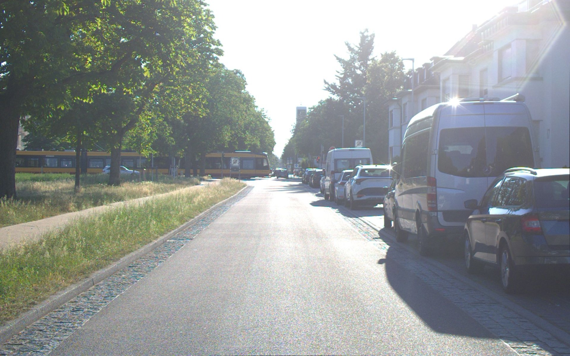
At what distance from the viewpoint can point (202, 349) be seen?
8.21 metres

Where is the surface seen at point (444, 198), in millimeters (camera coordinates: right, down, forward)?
(2647, 397, 16708)

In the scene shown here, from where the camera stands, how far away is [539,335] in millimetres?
9294

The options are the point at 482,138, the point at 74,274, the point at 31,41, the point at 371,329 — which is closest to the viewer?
the point at 371,329

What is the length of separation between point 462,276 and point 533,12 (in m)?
33.4

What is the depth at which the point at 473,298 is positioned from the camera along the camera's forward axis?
11953 millimetres

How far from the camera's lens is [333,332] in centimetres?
901

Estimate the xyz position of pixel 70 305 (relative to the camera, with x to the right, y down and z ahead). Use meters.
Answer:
(-2.31, 1.42, 11.07)

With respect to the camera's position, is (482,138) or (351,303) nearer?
(351,303)

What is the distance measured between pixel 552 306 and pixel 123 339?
4.89 metres

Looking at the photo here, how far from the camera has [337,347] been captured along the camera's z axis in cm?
827

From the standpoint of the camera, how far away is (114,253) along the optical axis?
53.0 feet

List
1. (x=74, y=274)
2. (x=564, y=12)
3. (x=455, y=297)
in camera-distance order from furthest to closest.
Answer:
(x=564, y=12)
(x=74, y=274)
(x=455, y=297)

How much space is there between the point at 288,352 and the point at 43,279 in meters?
4.83

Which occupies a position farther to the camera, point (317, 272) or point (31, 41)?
point (31, 41)

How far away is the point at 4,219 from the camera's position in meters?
23.0

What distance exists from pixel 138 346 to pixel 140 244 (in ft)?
32.8

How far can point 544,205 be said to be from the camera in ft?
37.0

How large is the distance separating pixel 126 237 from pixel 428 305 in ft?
28.7

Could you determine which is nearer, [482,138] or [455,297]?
[455,297]

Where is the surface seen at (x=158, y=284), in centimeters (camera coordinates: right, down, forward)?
(-157, 138, 1283)

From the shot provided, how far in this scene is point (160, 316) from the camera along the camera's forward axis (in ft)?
32.8

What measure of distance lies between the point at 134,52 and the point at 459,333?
2037cm
